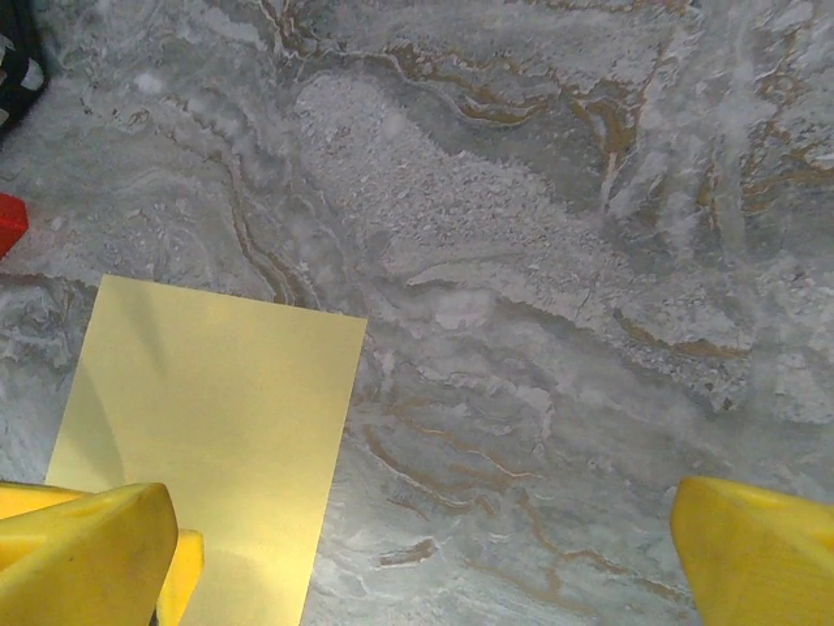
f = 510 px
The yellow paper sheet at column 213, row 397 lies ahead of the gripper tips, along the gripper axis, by 136 mm.
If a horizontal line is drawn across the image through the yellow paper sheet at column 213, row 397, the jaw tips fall below it.
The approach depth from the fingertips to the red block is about 286 mm.
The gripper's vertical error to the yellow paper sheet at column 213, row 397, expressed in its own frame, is 69 mm down.
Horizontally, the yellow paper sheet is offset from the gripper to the left.
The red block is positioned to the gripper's left.
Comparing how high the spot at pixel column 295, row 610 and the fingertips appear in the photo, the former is lower.
